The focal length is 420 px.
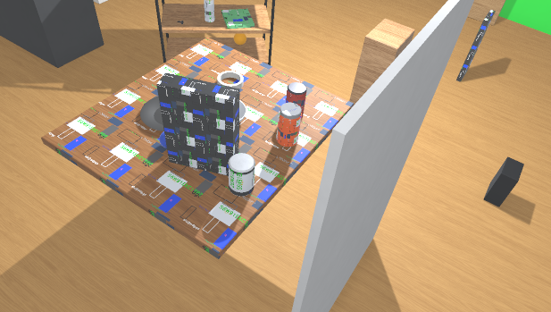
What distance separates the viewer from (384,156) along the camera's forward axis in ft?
3.361

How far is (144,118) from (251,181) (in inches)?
18.19

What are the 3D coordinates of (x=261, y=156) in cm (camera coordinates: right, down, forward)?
(-4.5, 0.3, 134.2)

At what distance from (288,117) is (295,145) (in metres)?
0.132

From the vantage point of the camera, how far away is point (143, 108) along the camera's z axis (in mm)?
1437

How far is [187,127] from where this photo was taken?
3.850ft

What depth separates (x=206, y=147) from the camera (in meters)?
1.210

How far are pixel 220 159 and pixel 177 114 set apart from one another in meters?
0.179

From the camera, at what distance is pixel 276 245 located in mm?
1913

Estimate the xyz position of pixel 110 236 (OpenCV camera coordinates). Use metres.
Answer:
(-0.729, 0.355, 1.889)

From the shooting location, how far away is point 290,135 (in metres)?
1.338

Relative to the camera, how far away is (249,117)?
1.470 metres

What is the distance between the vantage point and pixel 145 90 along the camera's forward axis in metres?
1.530

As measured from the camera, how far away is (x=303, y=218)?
202.7 centimetres

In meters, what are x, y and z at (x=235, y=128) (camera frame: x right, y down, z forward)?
(-0.109, -0.075, 1.156)

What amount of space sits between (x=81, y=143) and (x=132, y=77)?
4.836 ft

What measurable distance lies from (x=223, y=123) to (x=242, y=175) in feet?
0.490

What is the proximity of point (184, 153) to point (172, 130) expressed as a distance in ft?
0.279
